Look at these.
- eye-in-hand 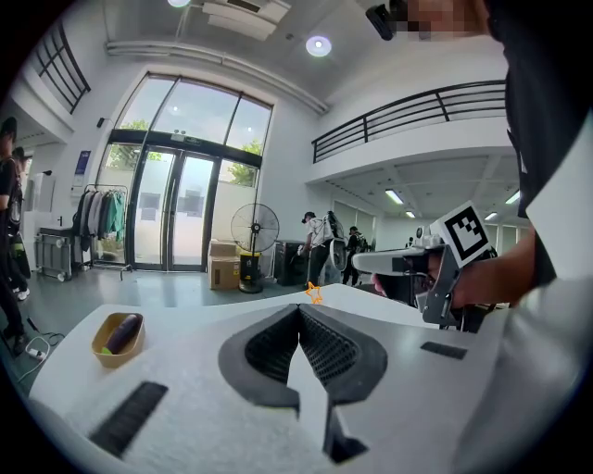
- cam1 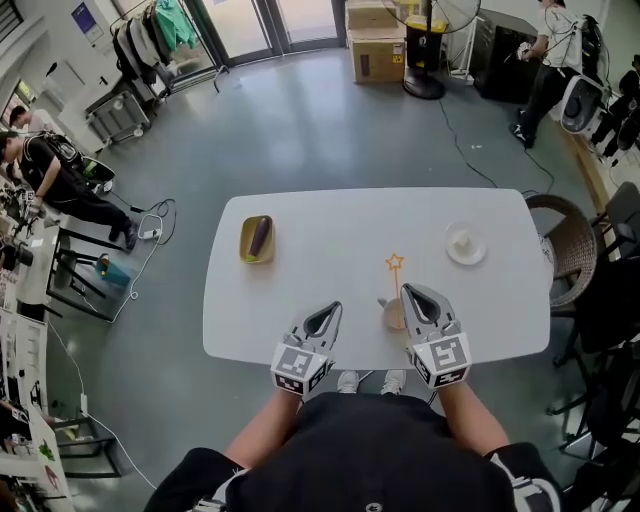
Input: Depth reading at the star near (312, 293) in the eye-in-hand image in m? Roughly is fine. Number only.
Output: 0.7
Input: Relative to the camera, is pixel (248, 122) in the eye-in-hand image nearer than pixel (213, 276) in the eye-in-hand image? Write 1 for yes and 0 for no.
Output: 0
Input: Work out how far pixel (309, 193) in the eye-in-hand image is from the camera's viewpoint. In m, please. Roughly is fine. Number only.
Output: 3.8
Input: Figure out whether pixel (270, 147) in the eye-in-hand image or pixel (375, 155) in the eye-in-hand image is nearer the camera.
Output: pixel (375, 155) in the eye-in-hand image
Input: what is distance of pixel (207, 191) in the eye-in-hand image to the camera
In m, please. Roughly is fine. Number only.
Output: 2.6
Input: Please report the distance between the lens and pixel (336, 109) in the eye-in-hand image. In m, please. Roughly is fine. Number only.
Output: 3.2
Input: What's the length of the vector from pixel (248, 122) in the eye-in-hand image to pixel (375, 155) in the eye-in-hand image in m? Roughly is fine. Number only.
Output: 3.1
